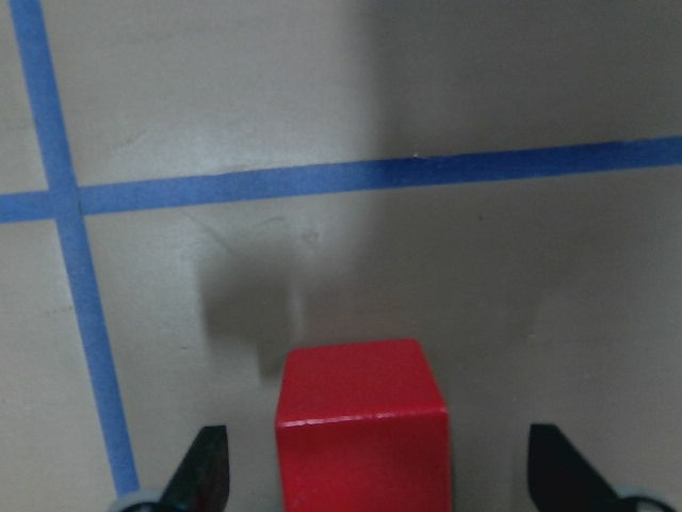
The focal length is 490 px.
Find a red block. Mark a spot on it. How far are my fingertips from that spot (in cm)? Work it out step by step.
Where the fingertips would meet: pixel (382, 435), depth ≈ 16.0 cm
Red block: pixel (363, 436), depth ≈ 14.0 cm
Forward = object depth - fingertip depth = 14.0 - 16.0 = -2.0 cm
Right of the fingertips ≈ -0.7 cm
Down from the fingertips ≈ -0.7 cm
Straight-line distance = √(forward² + right² + down²) = √((-2.0)² + (-0.7)² + (-0.7)²) = 2.2 cm
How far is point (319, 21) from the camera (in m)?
0.157
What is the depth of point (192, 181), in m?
0.168
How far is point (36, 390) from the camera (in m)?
0.185
